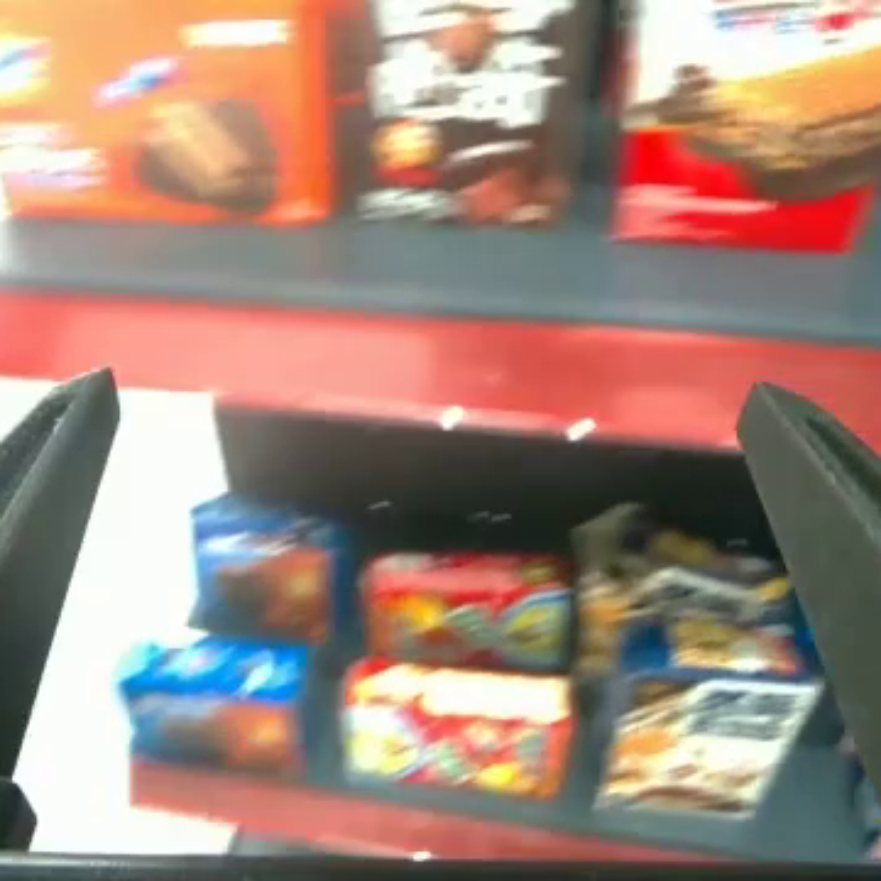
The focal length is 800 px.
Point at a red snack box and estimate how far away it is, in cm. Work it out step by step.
Position in the image: (449, 725)
Endpoints: (344, 716), (568, 739)
Apparent span = sqrt((568 - 344)**2 + (739 - 716)**2) = 225 px
Actual span ~ 16.0 cm
Distance = focal length * actual span / apparent span = 800 * 16.0 / 225 = 56.9 cm
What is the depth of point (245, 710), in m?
0.576
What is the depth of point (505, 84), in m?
0.334
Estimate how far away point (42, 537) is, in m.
0.099
